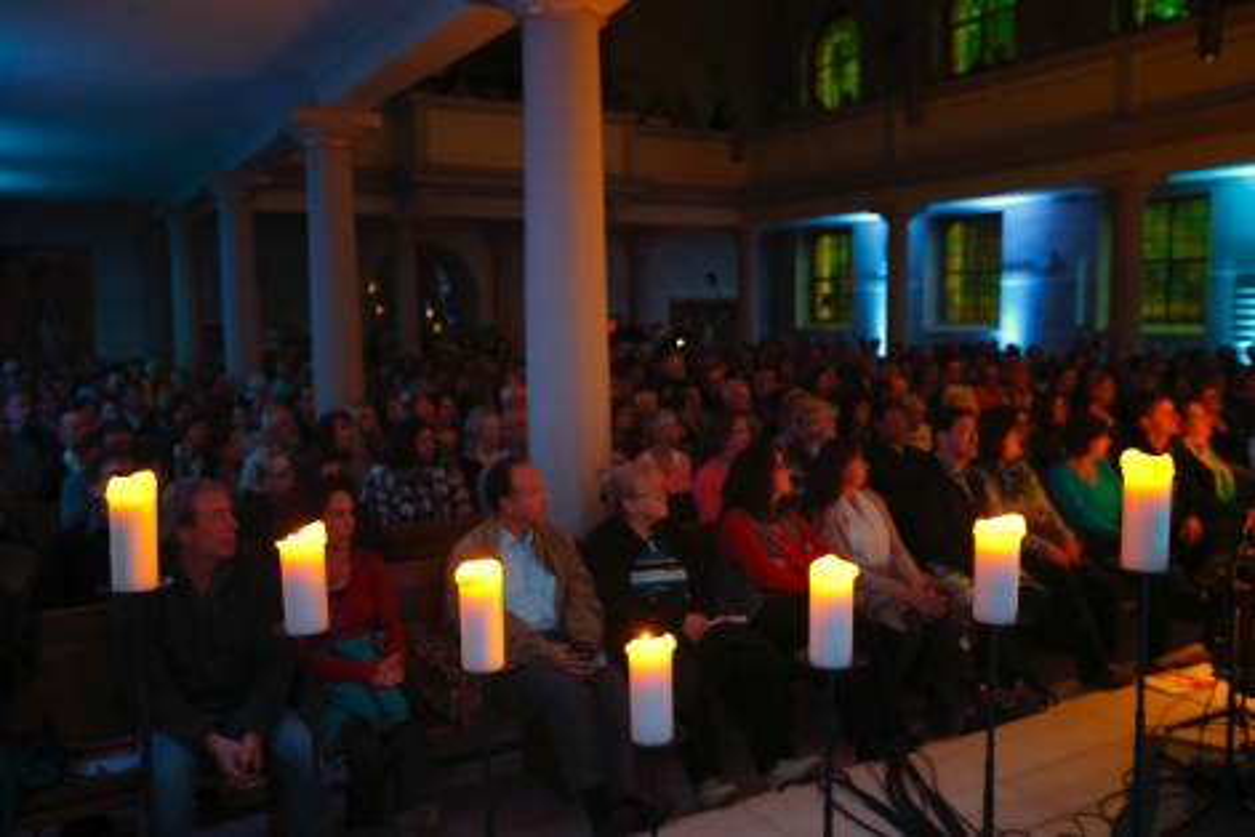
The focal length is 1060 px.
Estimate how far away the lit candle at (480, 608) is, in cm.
240.0
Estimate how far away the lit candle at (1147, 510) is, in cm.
240.6
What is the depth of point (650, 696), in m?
2.564
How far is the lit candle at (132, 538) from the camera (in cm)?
231.1
